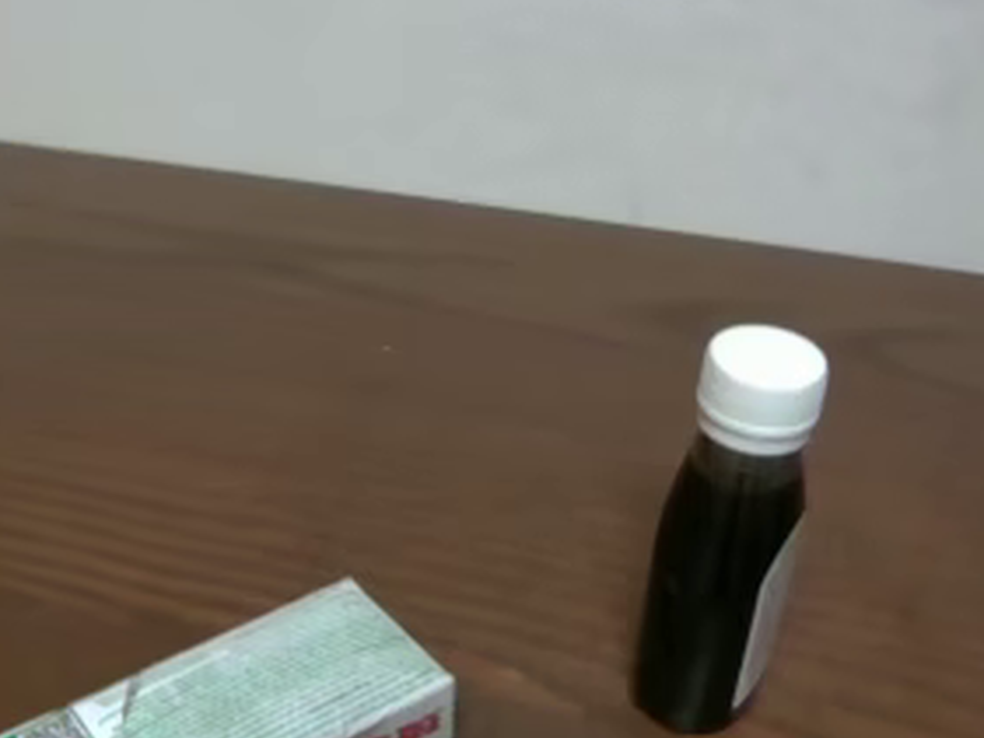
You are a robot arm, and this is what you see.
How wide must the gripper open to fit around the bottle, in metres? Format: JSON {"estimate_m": 0.034}
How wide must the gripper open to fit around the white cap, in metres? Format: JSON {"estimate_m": 0.029}
